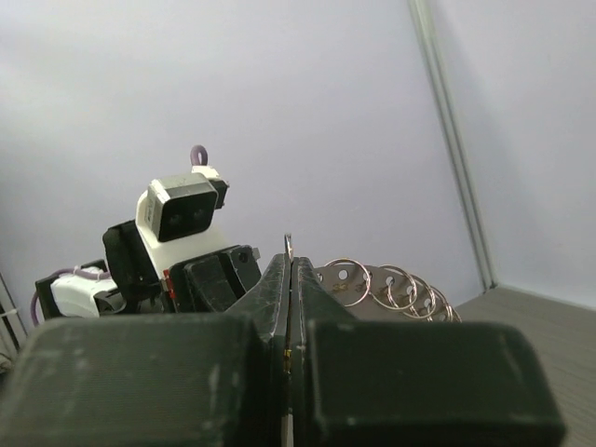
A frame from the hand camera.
Looking through the camera, the surface at <341, 254> is about eighty-four centimetres away.
Out of the surface at <480, 277> and the surface at <559, 93>, closest to the camera is the surface at <559, 93>.
The z-distance from the camera to the surface at <532, 58> is sixty-seven centimetres.
